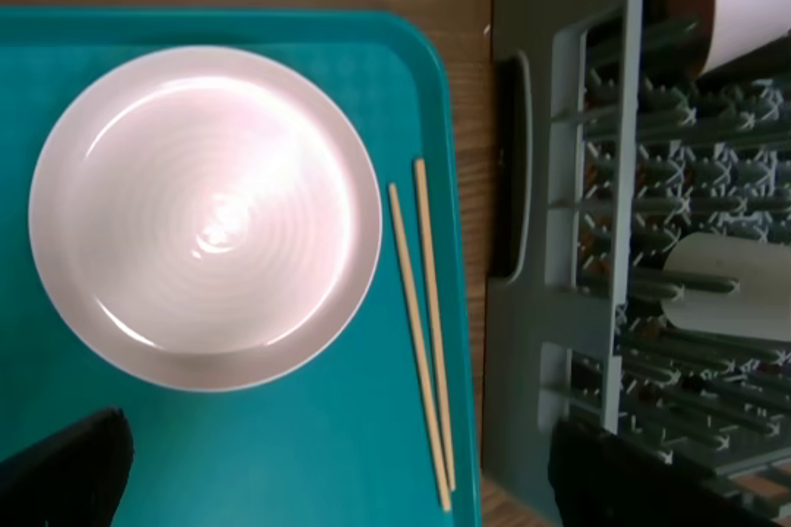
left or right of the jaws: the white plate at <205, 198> left
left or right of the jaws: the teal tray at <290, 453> left
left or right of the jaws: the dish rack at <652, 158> right
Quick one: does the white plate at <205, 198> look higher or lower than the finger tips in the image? higher
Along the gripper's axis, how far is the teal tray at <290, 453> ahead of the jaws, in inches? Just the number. 5.9
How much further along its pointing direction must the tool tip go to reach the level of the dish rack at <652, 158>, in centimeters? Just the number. 29.1
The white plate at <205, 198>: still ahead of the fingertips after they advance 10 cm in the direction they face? yes
